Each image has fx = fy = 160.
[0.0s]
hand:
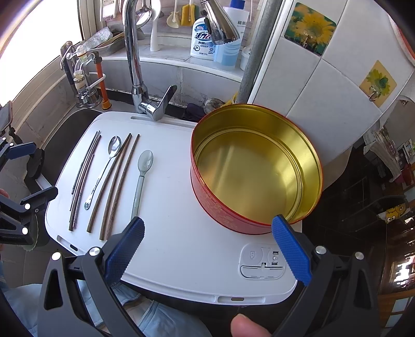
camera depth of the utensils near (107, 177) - 28.8 cm.
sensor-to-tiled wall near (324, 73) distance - 19.5 cm.
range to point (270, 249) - 26.5 cm.
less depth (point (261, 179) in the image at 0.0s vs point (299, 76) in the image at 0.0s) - Point (299, 76) in the image at 0.0s.
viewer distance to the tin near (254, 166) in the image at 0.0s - 34.6 cm.
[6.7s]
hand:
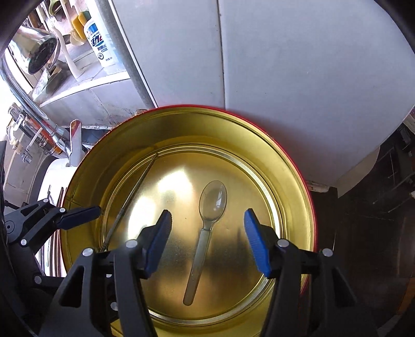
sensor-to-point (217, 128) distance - 18.8 cm.
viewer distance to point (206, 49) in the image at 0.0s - 34.7 cm.
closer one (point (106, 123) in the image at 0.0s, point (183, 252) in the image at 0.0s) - Point (183, 252) in the image at 0.0s.
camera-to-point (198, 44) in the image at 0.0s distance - 33.5 cm.
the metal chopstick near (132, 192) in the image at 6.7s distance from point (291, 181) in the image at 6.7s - 21.0 cm.
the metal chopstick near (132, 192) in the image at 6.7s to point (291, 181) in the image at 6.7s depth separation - 7.9 cm.
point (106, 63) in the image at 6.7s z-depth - 22.7 cm.
